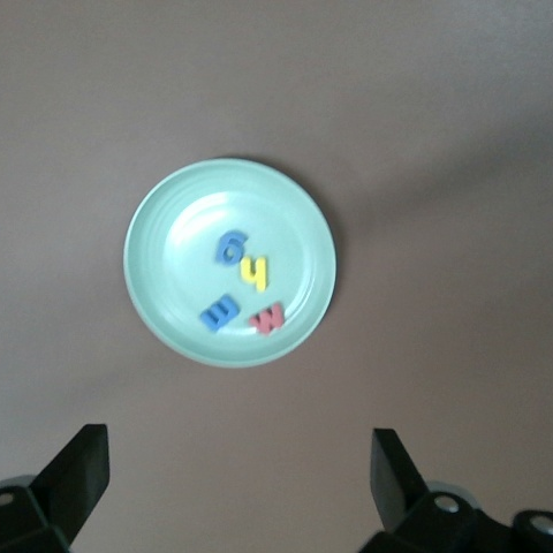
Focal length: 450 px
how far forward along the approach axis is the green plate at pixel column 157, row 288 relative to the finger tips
0.286 m
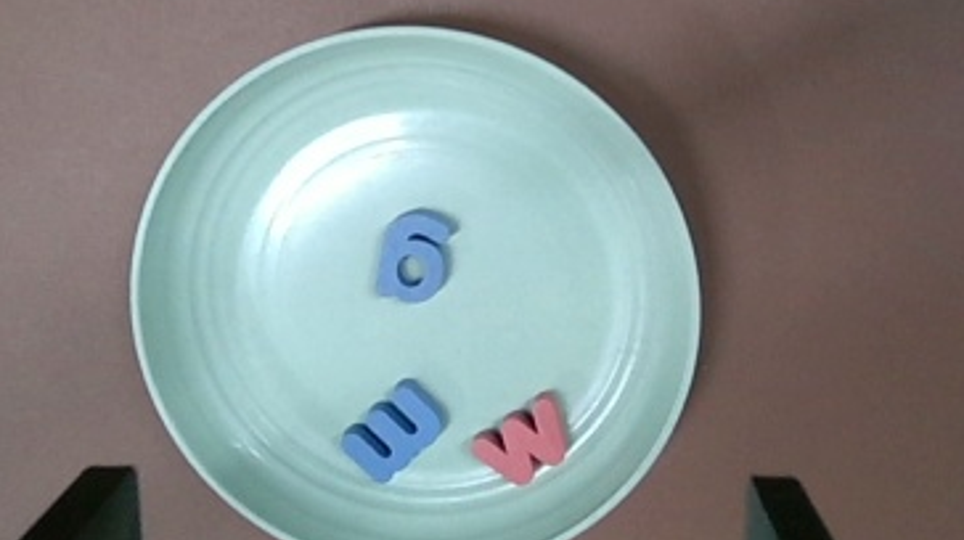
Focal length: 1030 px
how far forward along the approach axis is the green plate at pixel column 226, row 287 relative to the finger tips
0.214 m
